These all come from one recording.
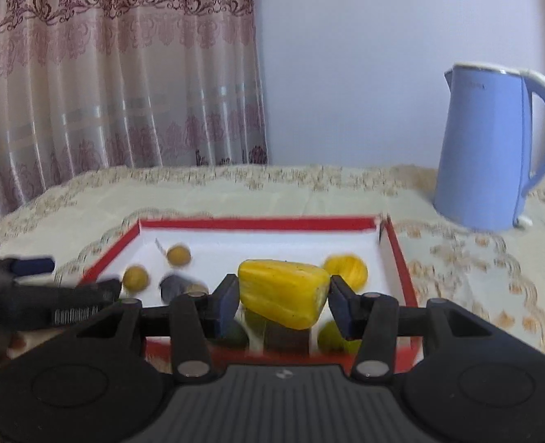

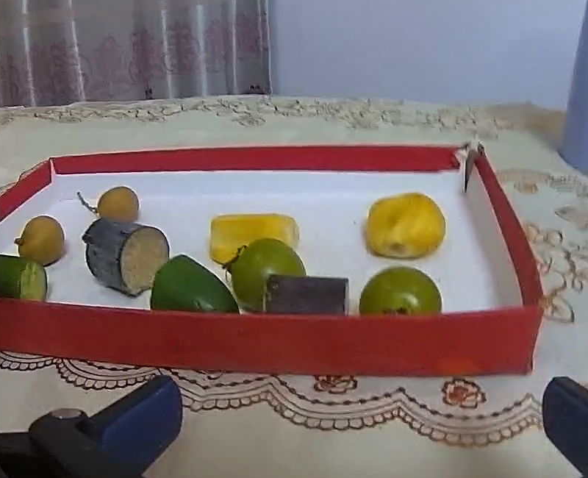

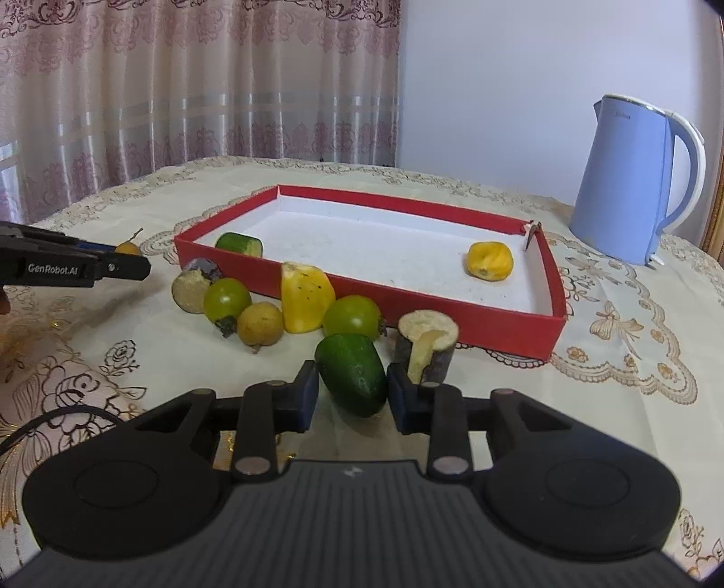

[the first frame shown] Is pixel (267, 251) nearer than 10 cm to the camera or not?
Nope.
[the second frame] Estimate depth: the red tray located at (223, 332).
Approx. 21.1 cm.
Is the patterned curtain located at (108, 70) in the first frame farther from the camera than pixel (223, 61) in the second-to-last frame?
Nope.
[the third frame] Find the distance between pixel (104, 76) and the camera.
Approx. 59.6 cm.
